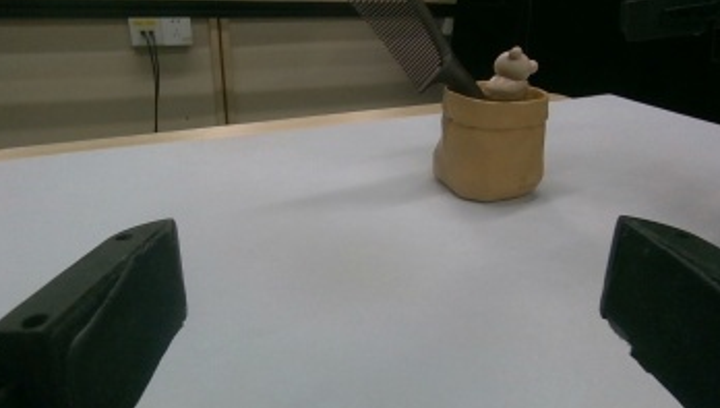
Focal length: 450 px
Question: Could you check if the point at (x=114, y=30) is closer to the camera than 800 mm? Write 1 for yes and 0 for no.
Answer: 0

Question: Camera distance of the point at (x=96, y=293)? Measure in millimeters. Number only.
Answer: 64

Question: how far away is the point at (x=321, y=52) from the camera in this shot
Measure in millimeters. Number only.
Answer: 1602

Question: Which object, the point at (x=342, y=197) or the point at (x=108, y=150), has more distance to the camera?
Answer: point at (x=108, y=150)

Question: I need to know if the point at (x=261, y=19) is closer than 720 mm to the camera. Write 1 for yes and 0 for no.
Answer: 0

